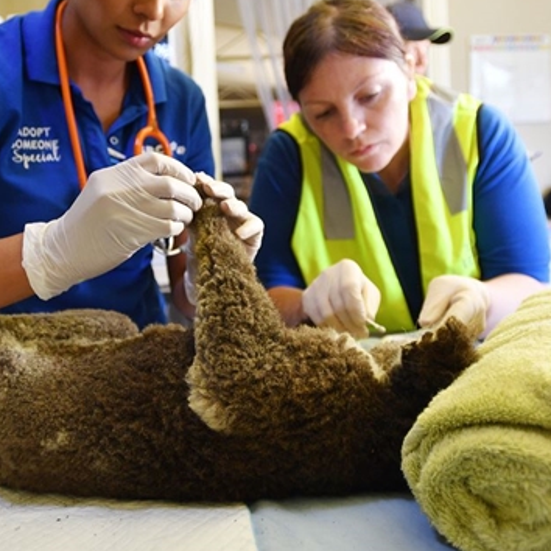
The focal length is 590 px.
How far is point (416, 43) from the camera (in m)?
1.653
